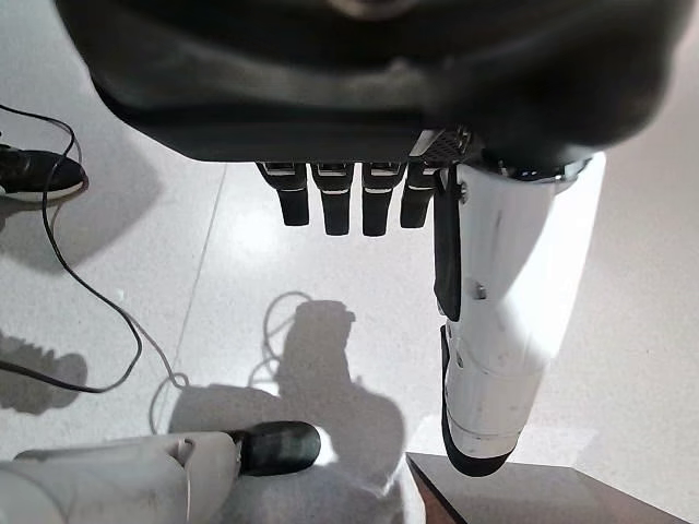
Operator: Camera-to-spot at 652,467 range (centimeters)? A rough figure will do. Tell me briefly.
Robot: It's about 58 cm away.
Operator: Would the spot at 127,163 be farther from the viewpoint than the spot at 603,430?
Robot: yes
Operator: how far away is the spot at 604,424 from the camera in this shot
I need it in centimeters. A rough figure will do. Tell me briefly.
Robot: It's 60 cm away.
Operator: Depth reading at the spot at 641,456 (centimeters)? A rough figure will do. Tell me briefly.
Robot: Maybe 58 cm.
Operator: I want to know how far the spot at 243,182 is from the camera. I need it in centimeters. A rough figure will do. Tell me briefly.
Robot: Approximately 71 cm.
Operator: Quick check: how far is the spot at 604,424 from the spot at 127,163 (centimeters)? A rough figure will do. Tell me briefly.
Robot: Looks like 99 cm.
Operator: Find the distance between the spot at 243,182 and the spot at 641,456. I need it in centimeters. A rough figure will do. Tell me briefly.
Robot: Somewhere around 85 cm.
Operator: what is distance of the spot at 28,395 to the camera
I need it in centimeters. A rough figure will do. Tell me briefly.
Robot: That's 52 cm.
